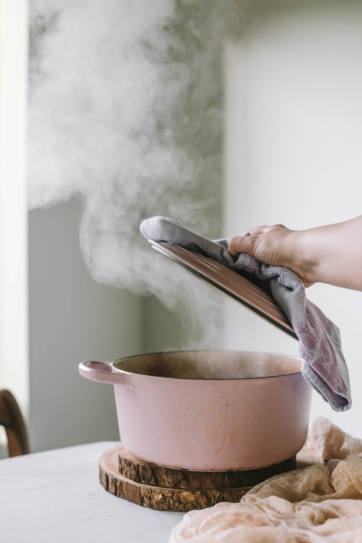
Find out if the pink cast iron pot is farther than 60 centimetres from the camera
yes
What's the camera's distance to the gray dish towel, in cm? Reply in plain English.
The gray dish towel sits about 85.4 centimetres away.
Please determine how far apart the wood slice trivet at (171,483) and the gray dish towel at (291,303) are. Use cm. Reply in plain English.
It comes to 28.6 centimetres.
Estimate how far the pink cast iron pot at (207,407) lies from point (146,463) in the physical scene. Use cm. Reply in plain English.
approx 14.0 centimetres
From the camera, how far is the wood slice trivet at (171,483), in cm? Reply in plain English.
The depth is 88.9 centimetres.
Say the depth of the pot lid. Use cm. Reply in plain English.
The camera is 83.1 centimetres from the pot lid.
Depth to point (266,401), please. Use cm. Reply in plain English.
Looks like 86.2 centimetres.
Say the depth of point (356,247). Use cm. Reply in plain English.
That's 81.7 centimetres.
